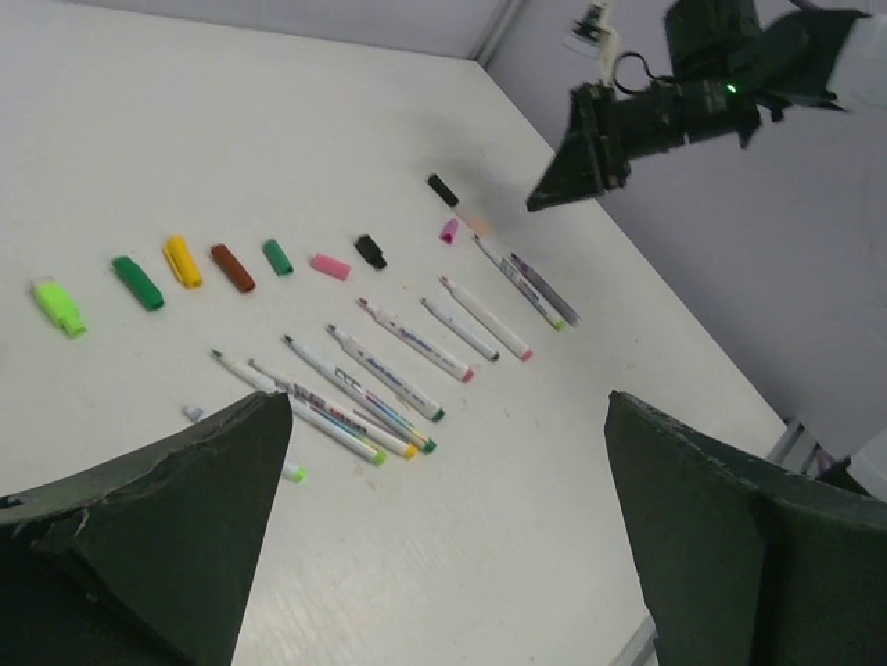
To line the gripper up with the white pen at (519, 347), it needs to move 6.6 centimeters to the right.
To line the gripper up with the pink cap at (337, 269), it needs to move 9.2 centimeters to the left.
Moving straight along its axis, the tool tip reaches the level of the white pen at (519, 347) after 23.5 centimeters.
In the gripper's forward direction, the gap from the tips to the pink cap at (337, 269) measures 24.9 centimeters.
